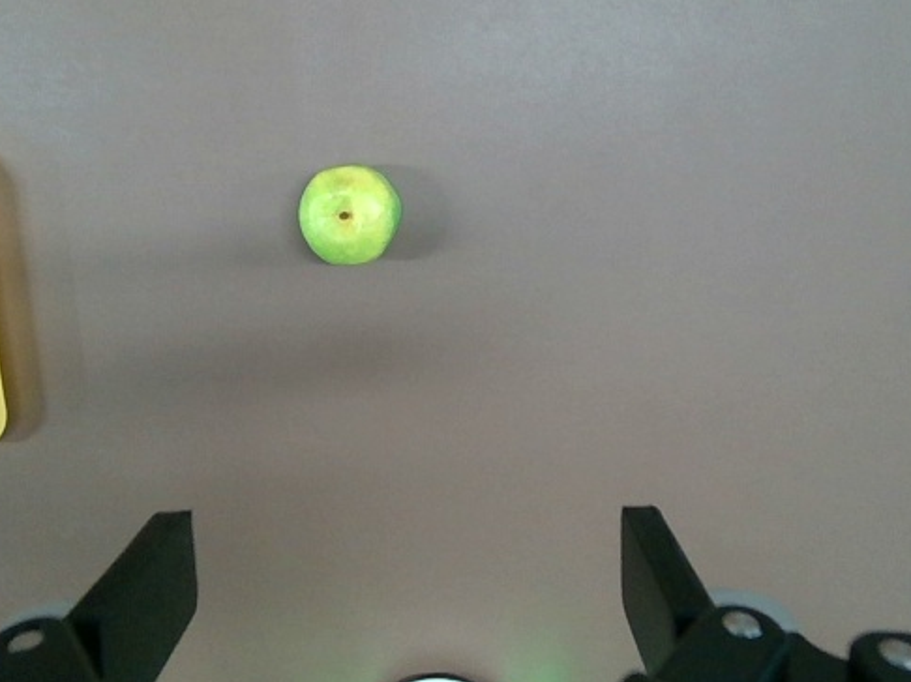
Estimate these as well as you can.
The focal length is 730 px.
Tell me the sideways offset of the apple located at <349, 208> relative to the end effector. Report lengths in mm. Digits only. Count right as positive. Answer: -66
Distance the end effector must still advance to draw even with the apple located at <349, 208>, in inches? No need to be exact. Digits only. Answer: 16
